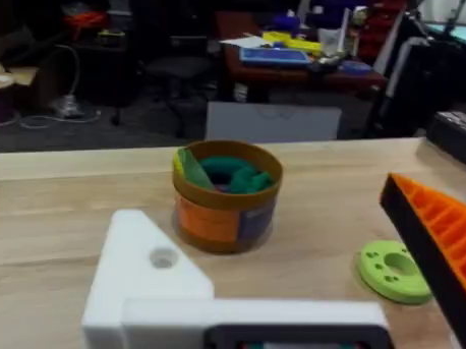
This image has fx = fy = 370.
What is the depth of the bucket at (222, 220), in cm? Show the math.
Real size: about 11.9 cm
Edges: (176, 196), (276, 196)
Size in pixels = 276 - 176 = 100 px
Depth = focal length * real size / size in pixels = 370 * 11.9 / 100 = 44.0 cm
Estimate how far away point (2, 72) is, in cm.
285.8
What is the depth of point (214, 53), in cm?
317.2
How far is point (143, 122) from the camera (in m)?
2.926
